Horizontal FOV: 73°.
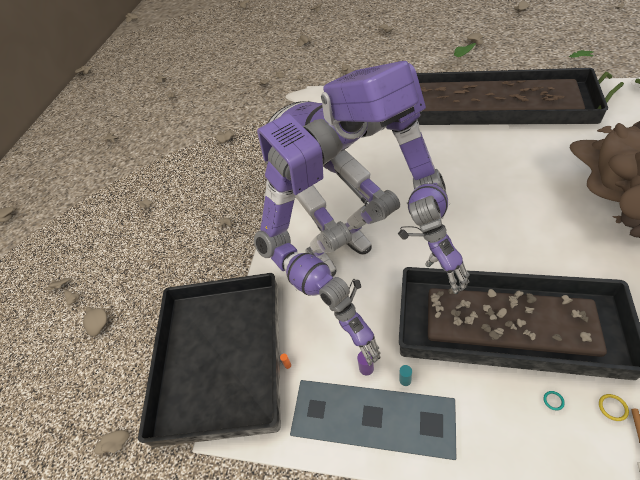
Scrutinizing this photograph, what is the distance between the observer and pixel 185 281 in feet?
6.555

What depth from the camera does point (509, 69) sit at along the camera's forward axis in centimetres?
266.3

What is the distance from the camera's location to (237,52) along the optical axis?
3.255 metres

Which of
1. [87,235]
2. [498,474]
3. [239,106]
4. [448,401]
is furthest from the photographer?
[239,106]

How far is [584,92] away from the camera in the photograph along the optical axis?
2.414 metres

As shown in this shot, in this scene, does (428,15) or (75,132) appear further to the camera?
(428,15)

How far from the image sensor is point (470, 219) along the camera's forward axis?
6.521 ft

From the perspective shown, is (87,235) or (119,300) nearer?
(119,300)

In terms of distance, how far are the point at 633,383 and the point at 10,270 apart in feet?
9.008

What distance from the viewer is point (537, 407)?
1.462 meters

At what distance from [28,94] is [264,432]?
2870mm

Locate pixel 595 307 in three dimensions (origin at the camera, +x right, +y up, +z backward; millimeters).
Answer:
(1007, -247, -1583)

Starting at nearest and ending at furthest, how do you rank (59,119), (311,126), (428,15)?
(311,126), (59,119), (428,15)

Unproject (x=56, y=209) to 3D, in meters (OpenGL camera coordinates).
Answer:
(-1.479, 0.171, -2.431)

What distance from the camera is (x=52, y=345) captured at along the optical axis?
6.175 feet

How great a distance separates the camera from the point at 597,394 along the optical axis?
1462mm

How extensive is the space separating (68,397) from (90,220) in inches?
38.80

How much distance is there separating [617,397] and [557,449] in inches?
10.97

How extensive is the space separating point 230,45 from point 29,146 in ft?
5.201

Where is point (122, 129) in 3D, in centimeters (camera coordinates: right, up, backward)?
(-129.1, 72.2, -283.2)

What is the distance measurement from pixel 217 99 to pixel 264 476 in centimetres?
231.2

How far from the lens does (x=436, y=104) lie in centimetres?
243.3

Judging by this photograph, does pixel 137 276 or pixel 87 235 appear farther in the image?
pixel 87 235
